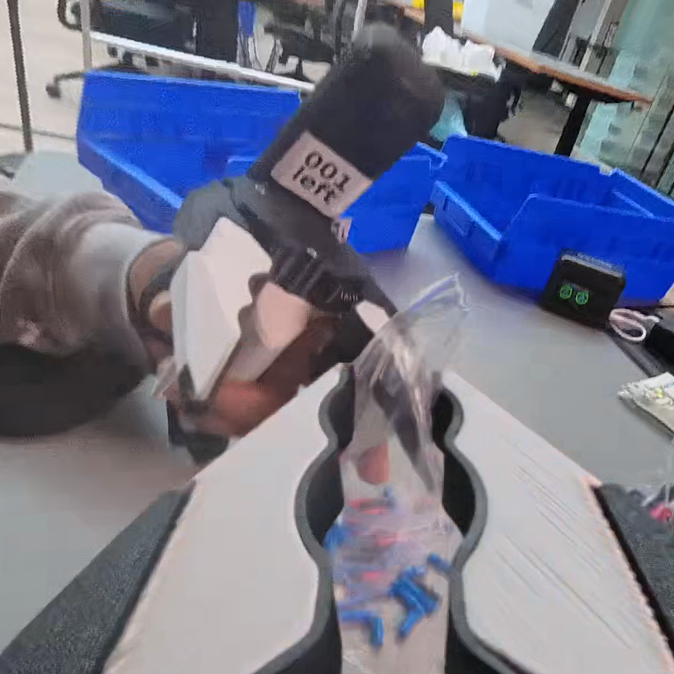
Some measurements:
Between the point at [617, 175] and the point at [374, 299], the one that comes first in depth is the point at [374, 299].
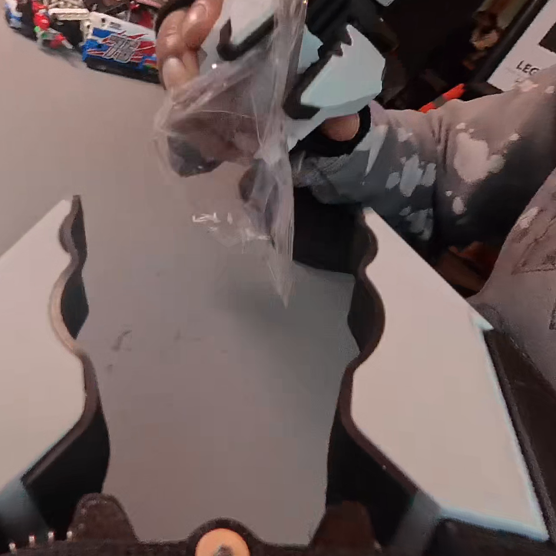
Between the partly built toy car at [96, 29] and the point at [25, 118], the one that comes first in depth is the point at [25, 118].
